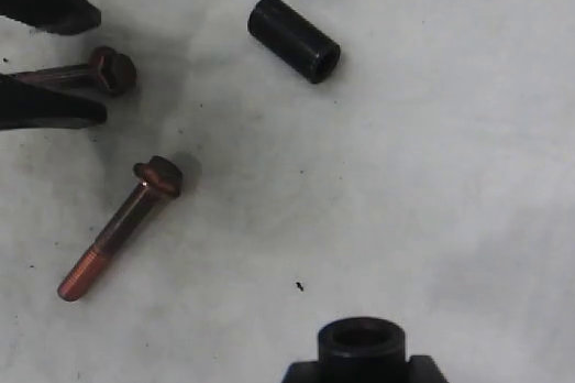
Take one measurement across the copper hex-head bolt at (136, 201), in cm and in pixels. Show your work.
Real size: about 6.4 cm
Opposite edges: (71, 269), (173, 164)
Size in pixels = sqrt((173 - 71)^2 + (269 - 164)^2) = 146 px
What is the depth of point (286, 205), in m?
0.215
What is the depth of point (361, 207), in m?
0.209
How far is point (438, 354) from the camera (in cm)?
20.2
